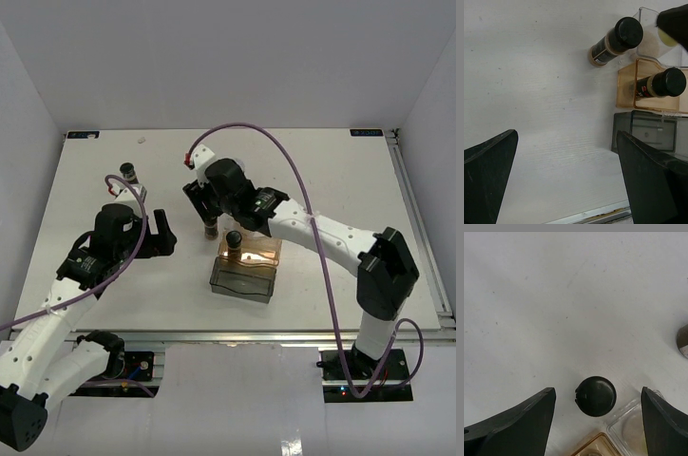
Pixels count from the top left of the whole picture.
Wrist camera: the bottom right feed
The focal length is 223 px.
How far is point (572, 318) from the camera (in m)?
0.34
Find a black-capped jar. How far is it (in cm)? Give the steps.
Location: (595, 396)
Edge pixels: (581, 411), (610, 382)
Span in the image = √((610 − 581)² + (411 − 382)²) = 41 px
Real span ≈ 4.1 cm
Distance from the camera = focal length × real span / span in the image = 223 × 4.1 / 41 = 22.3 cm
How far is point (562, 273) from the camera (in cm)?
34.2
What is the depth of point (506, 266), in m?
0.33
